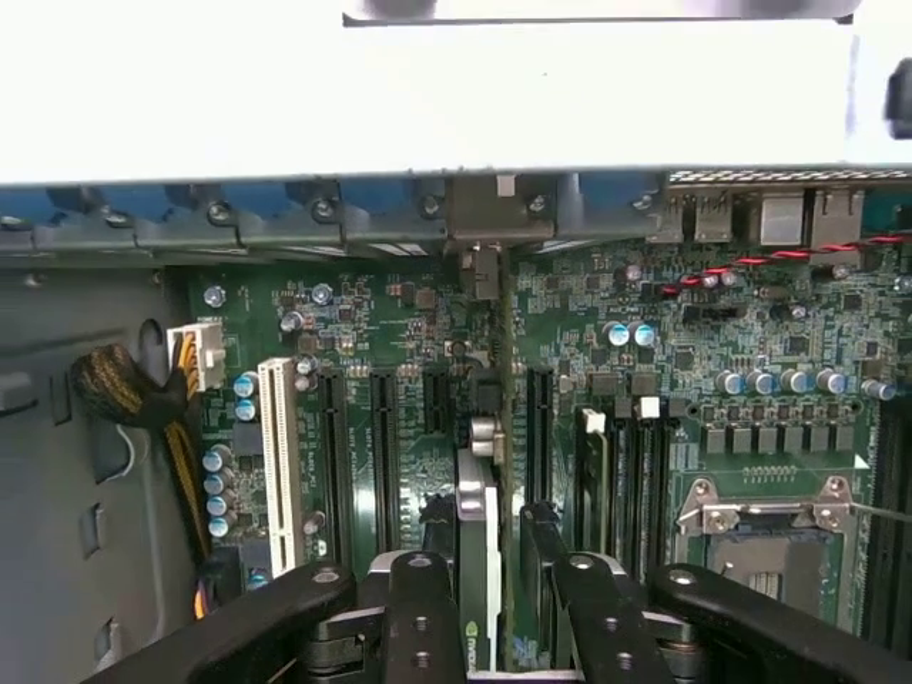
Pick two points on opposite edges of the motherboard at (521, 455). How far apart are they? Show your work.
True size ≈ 27.2 cm
Edges: (204, 464), (876, 445)
Apparent size = √((876 − 204)² + (464 − 445)²) = 672 px
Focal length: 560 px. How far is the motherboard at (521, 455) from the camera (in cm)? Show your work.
Depth = focal length × true size ÷ apparent size = 560 × 27.2 ÷ 672 = 22.7 cm
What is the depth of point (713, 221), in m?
0.20
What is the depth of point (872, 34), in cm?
6.6
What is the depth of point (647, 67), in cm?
6.6
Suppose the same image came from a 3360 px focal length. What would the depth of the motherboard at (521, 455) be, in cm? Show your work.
Depth = focal length × true size ÷ apparent size = 3360 × 27.2 ÷ 672 = 136.0 cm
